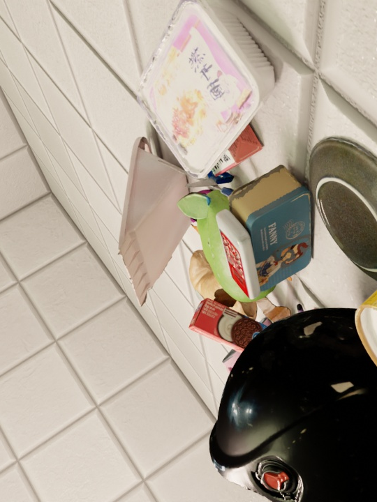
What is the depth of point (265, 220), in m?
0.761
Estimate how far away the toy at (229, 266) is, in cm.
97.3
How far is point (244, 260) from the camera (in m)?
0.768
